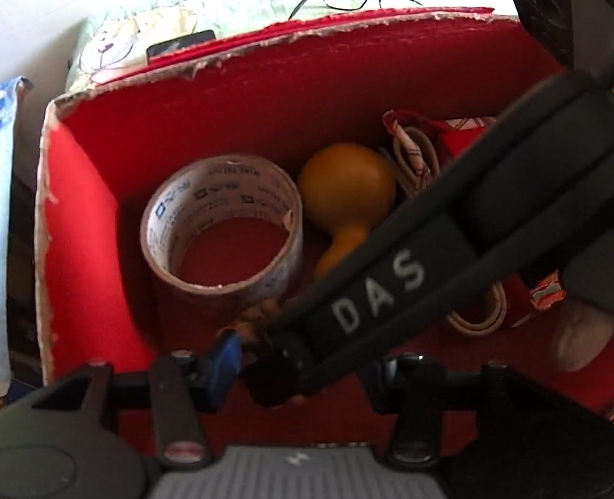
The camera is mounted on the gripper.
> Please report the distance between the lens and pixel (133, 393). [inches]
3.5
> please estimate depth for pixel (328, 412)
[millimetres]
199
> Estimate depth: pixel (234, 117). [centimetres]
19.1
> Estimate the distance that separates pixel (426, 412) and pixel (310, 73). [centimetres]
16.5
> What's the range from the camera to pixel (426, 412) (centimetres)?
7.5
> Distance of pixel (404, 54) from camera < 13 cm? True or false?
false
